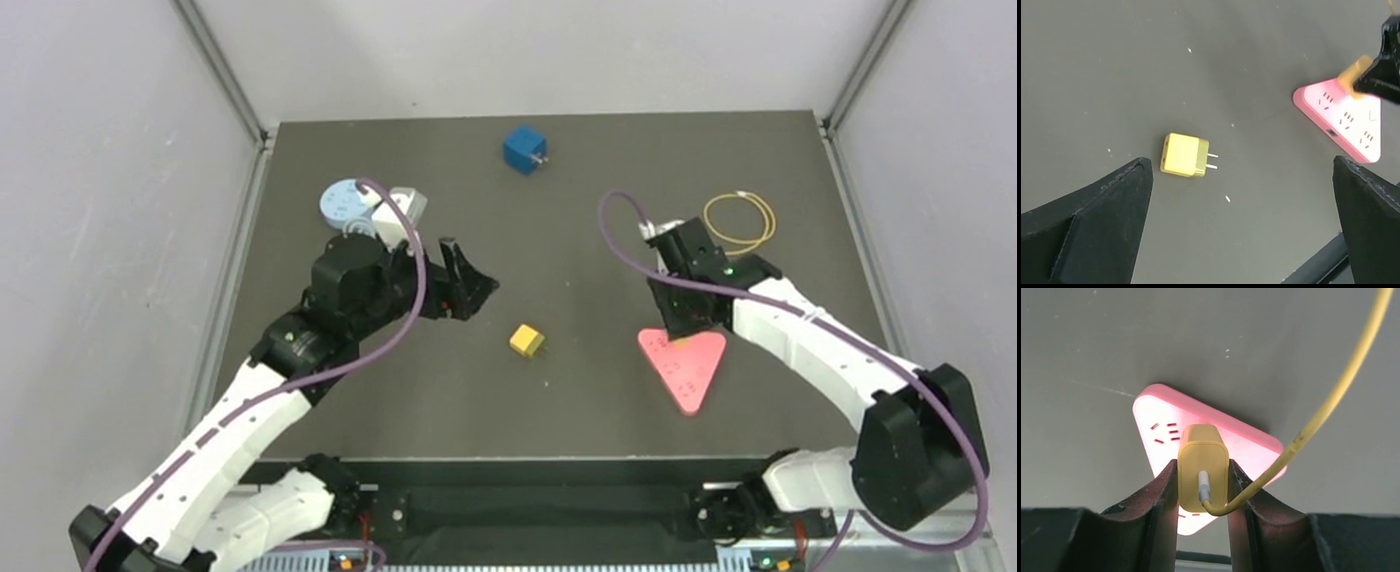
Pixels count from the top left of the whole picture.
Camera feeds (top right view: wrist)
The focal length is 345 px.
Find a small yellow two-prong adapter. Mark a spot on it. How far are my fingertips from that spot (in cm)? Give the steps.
Where the fingertips would meet: pixel (1241, 165), depth ≈ 14.9 cm
Small yellow two-prong adapter: pixel (1185, 155), depth ≈ 36.2 cm
Forward = object depth - fingertip depth = 36.2 - 14.9 = 21.3 cm
Right of the fingertips ≈ -5.8 cm
Down from the fingertips ≈ 1.7 cm
Distance = √(forward² + right² + down²) = √(21.3² + (-5.8)² + 1.7²) = 22.1 cm
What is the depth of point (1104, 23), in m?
0.385
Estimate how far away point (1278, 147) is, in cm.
45.1
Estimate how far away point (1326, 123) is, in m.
0.466
